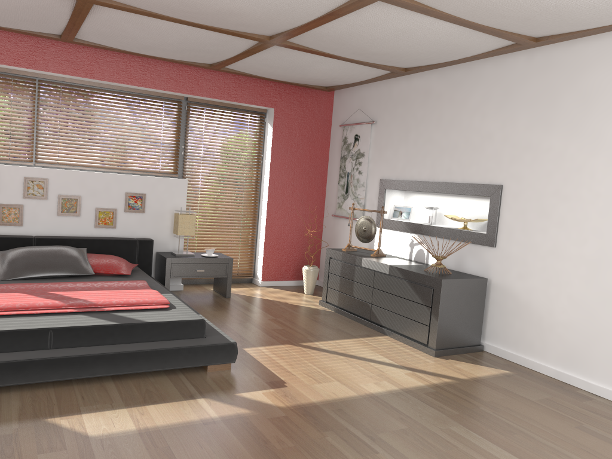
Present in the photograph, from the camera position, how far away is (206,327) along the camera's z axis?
146 inches

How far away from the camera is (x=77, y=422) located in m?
2.58

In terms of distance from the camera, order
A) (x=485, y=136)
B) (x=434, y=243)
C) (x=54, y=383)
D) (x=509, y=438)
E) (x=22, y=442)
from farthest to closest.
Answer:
(x=434, y=243)
(x=485, y=136)
(x=54, y=383)
(x=509, y=438)
(x=22, y=442)

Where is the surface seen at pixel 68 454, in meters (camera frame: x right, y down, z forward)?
(-1.02, 0.97, 2.28)

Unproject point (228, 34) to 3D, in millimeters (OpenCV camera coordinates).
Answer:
(-610, -1525, 4143)

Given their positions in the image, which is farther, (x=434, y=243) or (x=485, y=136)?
(x=434, y=243)

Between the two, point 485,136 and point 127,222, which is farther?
point 127,222

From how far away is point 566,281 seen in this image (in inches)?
149

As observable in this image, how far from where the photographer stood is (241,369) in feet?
11.5

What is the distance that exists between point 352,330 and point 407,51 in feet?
7.76

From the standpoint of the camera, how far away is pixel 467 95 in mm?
4646

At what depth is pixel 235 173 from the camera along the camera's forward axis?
6270mm

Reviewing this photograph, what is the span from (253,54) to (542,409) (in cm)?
359

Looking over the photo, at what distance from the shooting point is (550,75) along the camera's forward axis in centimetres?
395

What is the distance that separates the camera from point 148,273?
537 centimetres

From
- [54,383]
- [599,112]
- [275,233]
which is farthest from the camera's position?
[275,233]

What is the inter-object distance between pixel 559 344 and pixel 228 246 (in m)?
3.72

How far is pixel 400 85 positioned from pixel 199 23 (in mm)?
2318

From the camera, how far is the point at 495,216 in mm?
4316

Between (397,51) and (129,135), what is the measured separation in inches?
117

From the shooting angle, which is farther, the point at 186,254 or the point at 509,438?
the point at 186,254

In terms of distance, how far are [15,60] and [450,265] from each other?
4.37 meters

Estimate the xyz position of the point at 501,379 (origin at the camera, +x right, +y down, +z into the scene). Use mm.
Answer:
(1362, 1049, 3698)
